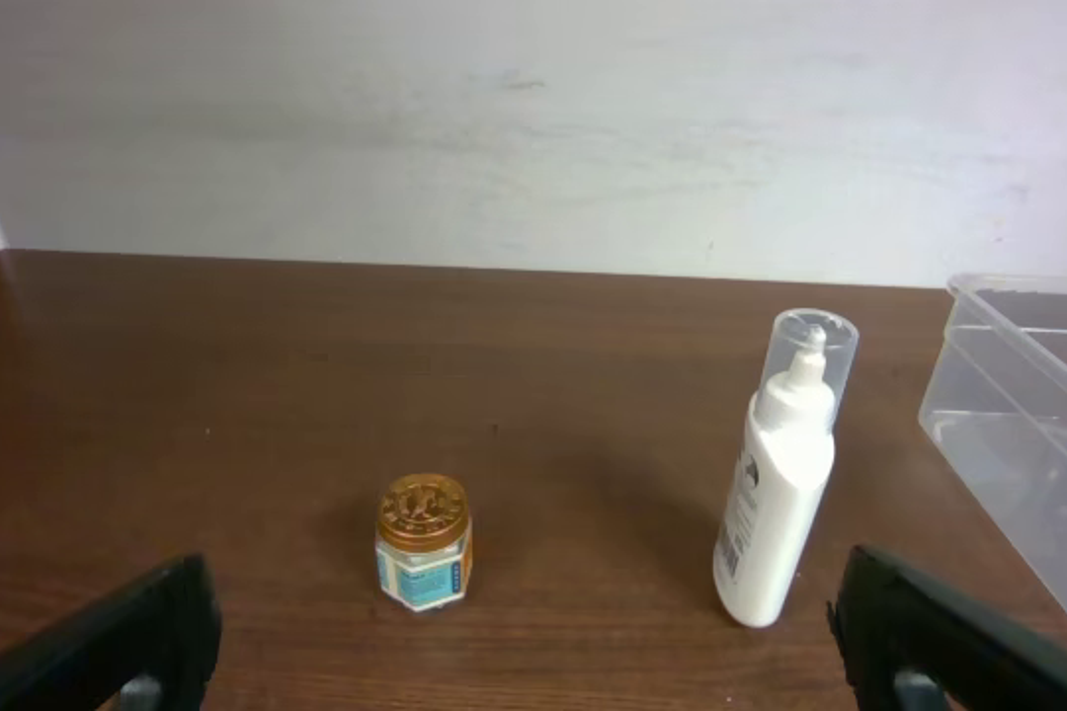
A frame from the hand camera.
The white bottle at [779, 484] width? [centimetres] 3.3 centimeters
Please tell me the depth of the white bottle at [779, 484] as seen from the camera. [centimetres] 23.8 centimeters
